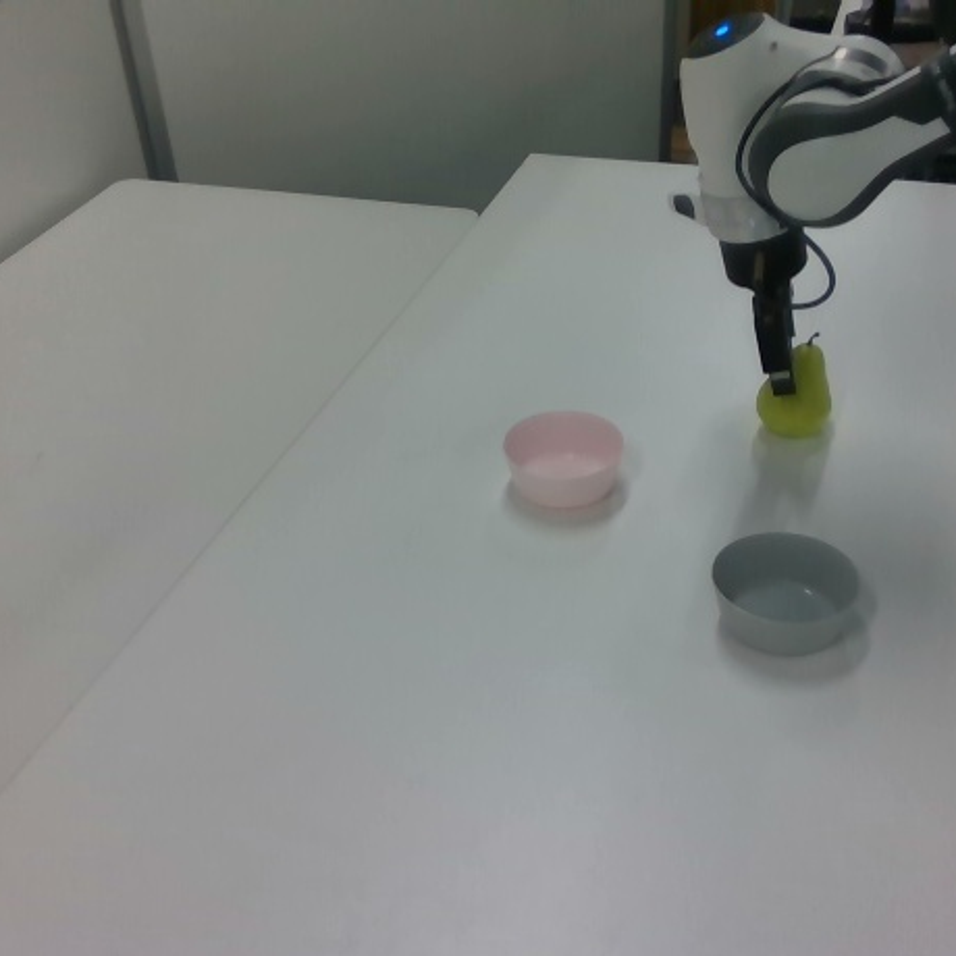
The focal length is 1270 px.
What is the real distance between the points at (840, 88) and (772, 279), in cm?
21.1
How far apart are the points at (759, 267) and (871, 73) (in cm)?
20.1
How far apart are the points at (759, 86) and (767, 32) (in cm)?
4.1
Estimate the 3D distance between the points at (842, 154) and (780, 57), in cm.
12.9
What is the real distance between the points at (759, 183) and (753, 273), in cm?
16.2
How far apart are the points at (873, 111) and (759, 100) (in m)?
0.135
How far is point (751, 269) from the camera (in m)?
1.144
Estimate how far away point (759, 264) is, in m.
1.138
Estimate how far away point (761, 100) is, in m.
1.036
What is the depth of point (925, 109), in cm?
90.5
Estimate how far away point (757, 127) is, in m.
1.048
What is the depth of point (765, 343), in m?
1.154
